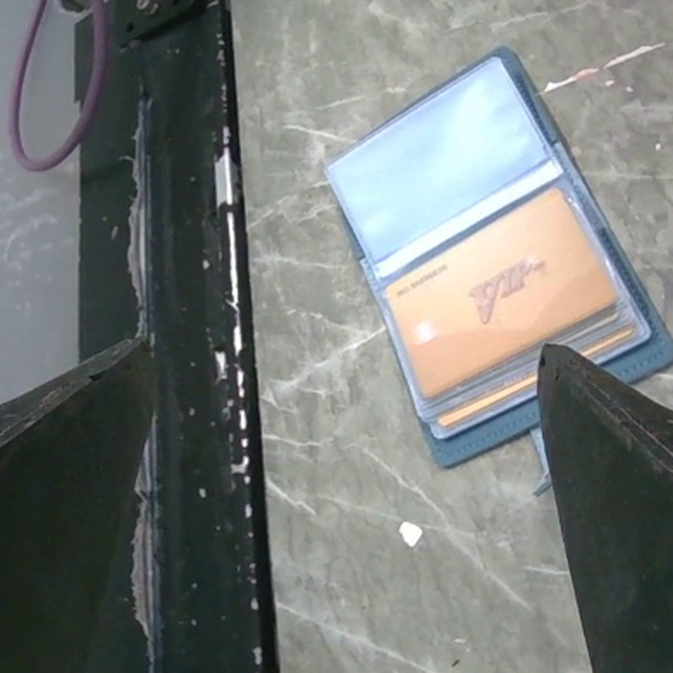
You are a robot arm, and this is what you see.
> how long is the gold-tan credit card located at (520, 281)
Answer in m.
0.086 metres
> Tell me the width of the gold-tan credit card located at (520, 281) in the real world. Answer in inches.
2.1 inches
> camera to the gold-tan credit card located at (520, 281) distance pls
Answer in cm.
29.4 centimetres
